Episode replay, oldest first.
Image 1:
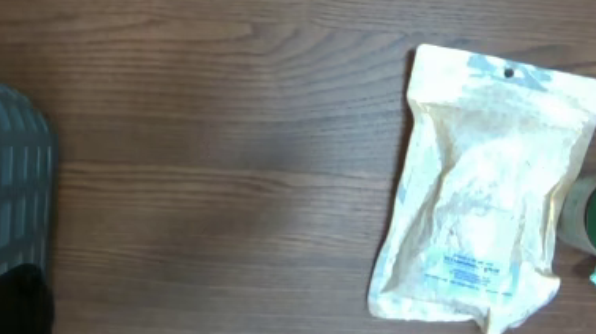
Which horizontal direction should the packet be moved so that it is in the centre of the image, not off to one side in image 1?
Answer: left
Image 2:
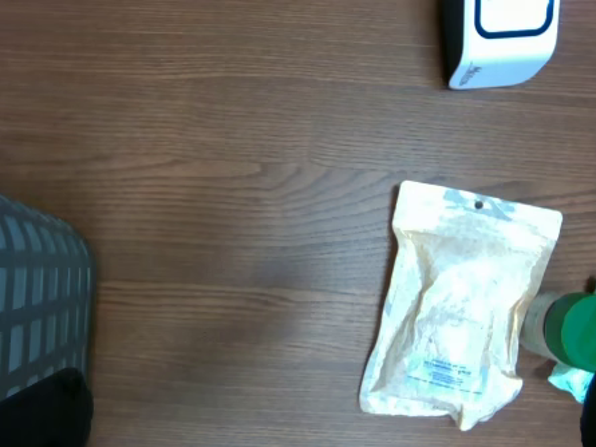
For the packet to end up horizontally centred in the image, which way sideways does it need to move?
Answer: left
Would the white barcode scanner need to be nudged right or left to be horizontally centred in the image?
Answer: left
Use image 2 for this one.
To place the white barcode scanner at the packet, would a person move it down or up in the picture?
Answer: down
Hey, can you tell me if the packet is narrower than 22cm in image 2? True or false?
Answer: True
